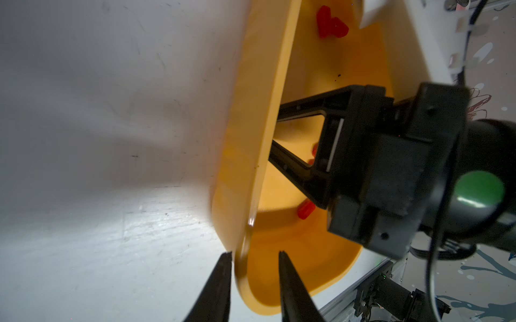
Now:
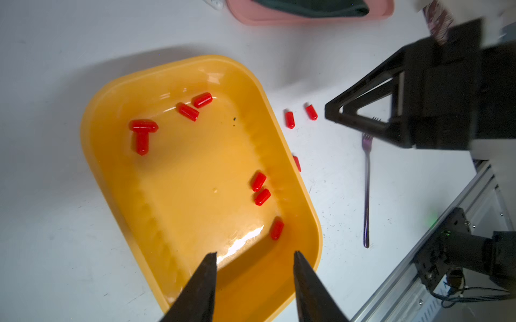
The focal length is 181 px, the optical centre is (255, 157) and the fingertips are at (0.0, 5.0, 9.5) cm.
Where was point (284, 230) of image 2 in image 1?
[312, 214]
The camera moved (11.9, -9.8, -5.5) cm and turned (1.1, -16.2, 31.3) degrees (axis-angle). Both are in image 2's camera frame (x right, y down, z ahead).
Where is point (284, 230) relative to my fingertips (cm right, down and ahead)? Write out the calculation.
In image 1: (312, 214)
Lens distortion: small
Without the rotation = (312, 214) rotated by (-1.1, 16.2, -31.3) degrees = (402, 168)
Shift in x = 402 - 284 = 118 px
Pixels from centre = 402 - 255 = 147 px
Depth = (focal length × move right - pixels from centre × move ahead) / shift = (181 × 11.9 - 147 × (-5.5)) / 118 = (2153.9 - (-808.5)) / 118 = 2962.4 / 118 = 25.1 cm
Right of the camera ≈ 4.1 cm
Down from the camera ≈ 9.5 cm
From the fingertips = (right, down, depth) - fingertips = (4.1, 9.5, 25.1) - (0.0, 5.0, 9.5) = (4.1, 4.5, 15.6) cm
Is that point where the fingertips would close? no
